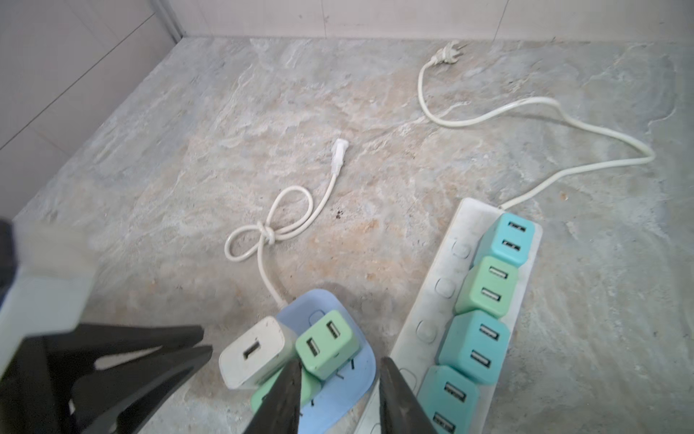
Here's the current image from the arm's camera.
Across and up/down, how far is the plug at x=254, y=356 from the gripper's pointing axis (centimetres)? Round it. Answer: The in-plane displacement from the gripper axis to the plug at x=254, y=356 amounts to 6 centimetres to the left and 6 centimetres down.
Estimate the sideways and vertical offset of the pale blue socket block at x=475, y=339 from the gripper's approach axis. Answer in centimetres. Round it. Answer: The in-plane displacement from the gripper axis to the pale blue socket block at x=475, y=339 amounts to 9 centimetres to the right and 5 centimetres down.
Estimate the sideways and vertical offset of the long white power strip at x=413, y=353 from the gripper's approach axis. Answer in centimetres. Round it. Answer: Move 6 centimetres to the right and 9 centimetres down.
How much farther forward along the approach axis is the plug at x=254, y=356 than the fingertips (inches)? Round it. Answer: Approx. 2 inches.
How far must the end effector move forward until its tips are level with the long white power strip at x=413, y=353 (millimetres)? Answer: 78 millimetres ahead.
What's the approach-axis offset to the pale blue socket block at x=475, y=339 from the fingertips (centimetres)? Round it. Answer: Close to 5 centimetres.
